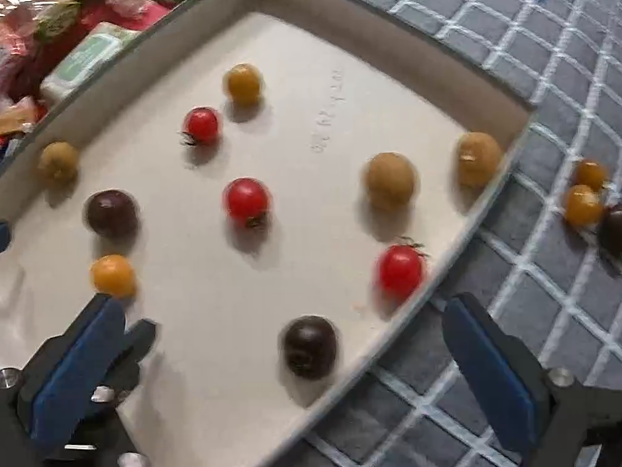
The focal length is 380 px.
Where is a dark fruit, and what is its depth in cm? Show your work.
Position in the image: (308, 346)
Edges: (279, 348), (339, 348)
Size in the image = 339 - 279 = 60 px
Physical size: about 2.4 cm
Distance from the camera = focal length * physical size / size in the image = 380 * 2.4 / 60 = 15.2 cm
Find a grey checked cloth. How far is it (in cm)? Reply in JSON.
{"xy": [569, 64], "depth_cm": 20.9}
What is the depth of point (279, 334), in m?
0.160
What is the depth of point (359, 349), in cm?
15.4
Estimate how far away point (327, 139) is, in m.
0.198
